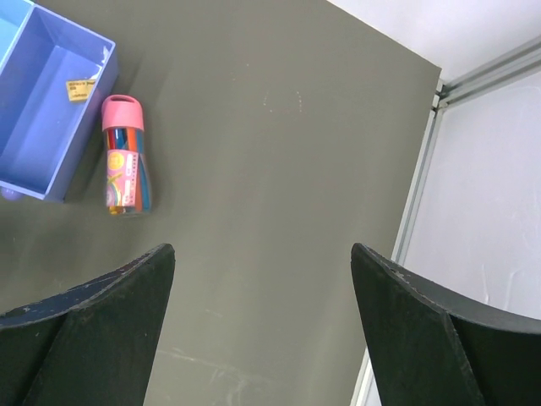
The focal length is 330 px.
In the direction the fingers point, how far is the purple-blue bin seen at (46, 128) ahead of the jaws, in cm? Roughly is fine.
That'd be 22 centimeters.

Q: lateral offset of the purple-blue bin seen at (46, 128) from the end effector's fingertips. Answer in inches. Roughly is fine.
Close to 10 inches left.

